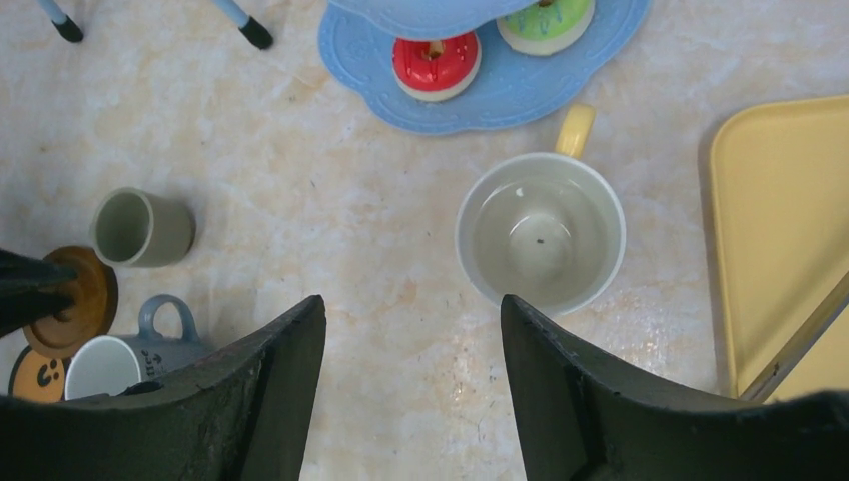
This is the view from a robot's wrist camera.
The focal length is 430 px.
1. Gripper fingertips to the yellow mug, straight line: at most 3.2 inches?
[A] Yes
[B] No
B
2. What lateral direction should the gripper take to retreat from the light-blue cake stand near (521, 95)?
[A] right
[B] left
B
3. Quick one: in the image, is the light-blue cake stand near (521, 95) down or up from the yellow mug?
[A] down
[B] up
B
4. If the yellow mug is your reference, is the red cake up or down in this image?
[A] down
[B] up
B
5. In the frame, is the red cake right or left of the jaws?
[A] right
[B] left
A
